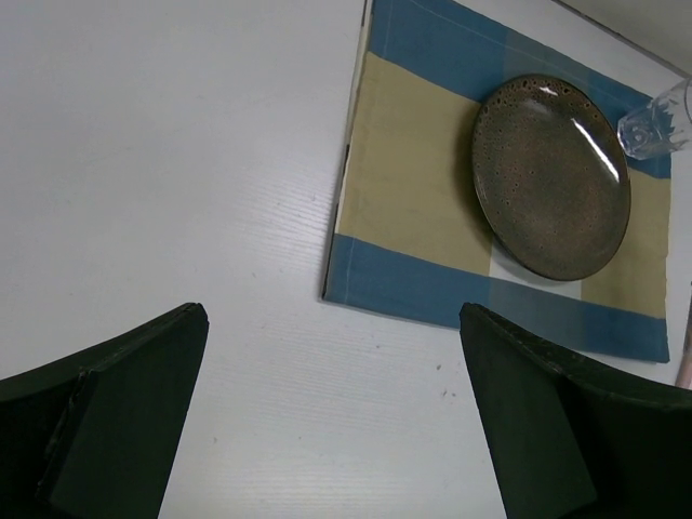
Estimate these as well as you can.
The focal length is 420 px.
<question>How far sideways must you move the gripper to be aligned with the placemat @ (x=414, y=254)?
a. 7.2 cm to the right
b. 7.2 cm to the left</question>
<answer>a</answer>
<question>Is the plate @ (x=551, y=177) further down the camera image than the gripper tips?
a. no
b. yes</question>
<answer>a</answer>
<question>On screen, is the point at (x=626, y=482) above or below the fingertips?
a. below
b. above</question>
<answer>a</answer>
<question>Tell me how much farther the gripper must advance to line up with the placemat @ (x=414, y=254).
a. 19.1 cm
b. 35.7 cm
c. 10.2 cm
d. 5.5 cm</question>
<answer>a</answer>
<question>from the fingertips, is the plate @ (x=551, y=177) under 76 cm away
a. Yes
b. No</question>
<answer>a</answer>
